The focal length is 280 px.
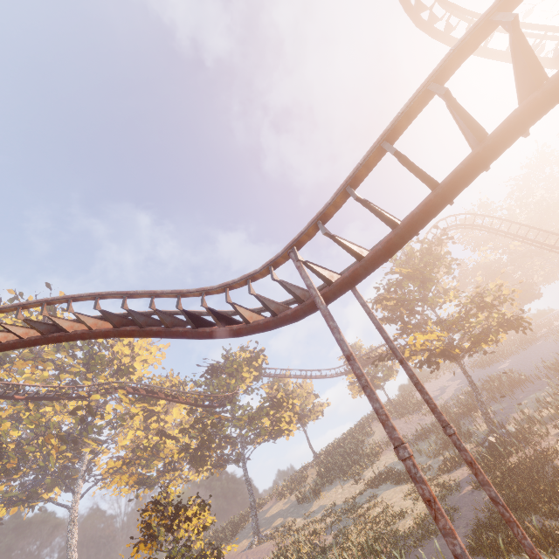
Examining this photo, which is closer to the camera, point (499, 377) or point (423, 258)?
point (423, 258)

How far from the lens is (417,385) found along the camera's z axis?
5.59 metres

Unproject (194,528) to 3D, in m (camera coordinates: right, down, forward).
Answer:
(-4.66, 13.64, 15.29)

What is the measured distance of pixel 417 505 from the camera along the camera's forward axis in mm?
18141

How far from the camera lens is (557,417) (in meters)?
19.2

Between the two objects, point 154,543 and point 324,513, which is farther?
point 324,513

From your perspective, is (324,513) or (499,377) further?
(499,377)

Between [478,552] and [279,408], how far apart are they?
2492 centimetres

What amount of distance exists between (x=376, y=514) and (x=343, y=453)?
69.5ft

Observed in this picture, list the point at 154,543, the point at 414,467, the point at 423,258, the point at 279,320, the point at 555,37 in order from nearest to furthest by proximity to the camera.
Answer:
the point at 414,467 < the point at 279,320 < the point at 555,37 < the point at 154,543 < the point at 423,258

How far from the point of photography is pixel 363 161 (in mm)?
4871

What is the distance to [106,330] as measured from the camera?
8719 mm

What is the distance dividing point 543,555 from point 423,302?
1653cm

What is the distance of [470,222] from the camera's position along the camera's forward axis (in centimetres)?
5947

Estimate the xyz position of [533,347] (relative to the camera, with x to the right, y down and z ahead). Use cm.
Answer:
(3594, 959, 3959)

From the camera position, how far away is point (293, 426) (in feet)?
113

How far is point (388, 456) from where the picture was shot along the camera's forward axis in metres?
30.7

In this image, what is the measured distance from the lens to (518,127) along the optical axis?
13.5 feet

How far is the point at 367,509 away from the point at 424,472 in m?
5.28

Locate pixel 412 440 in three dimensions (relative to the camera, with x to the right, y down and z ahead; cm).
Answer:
(1468, 1777, 3081)

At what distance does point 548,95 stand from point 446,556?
55.1 feet

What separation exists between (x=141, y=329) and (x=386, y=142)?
8056 mm

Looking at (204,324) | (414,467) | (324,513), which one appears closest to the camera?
(414,467)
